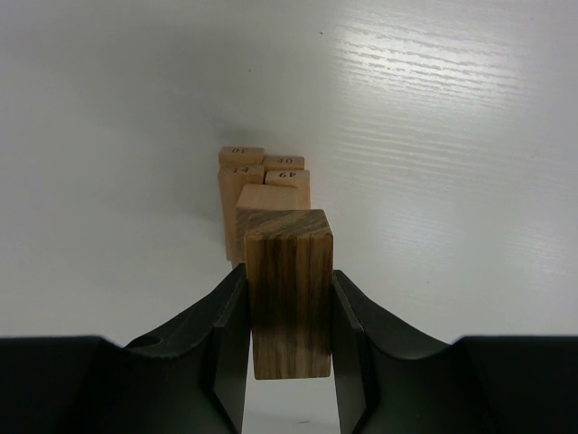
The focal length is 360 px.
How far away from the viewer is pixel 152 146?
217mm

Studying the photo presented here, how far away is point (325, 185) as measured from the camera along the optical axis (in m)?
0.225

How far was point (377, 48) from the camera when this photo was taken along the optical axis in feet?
0.611

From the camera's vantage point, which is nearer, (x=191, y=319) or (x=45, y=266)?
(x=191, y=319)

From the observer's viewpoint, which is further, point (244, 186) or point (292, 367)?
point (244, 186)

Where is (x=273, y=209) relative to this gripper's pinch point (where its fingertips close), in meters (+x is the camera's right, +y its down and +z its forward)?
(-0.008, -0.027, 0.022)

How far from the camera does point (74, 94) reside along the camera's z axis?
203 millimetres

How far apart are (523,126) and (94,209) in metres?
0.275

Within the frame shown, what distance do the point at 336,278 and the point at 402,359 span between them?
0.076 metres

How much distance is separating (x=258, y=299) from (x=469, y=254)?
0.183 m

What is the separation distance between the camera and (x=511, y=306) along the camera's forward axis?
0.879ft

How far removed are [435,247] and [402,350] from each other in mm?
198

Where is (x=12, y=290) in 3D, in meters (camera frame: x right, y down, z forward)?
(-0.224, 0.055, 0.278)

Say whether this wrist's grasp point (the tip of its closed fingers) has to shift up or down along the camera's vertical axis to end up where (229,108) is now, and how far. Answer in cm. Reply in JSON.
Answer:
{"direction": "up", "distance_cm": 8.6}

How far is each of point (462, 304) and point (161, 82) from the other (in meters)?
0.257

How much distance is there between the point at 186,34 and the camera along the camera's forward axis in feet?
0.611

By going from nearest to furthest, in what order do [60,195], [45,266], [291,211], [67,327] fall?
[291,211], [60,195], [45,266], [67,327]

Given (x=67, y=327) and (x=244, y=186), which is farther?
(x=67, y=327)

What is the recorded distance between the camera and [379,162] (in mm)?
217

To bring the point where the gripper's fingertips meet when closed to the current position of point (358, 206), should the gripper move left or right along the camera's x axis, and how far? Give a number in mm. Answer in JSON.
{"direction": "right", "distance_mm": 43}

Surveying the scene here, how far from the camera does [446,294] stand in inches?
10.40

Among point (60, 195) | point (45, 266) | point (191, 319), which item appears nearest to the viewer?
point (191, 319)

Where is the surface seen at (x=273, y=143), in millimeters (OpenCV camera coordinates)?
(-13, -47, 213)

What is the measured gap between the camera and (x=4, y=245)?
10.10 inches

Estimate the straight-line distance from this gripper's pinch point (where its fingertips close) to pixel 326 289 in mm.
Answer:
30

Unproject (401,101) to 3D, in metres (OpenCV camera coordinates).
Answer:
(0.060, -0.067, 0.199)

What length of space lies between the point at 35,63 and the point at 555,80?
0.939ft
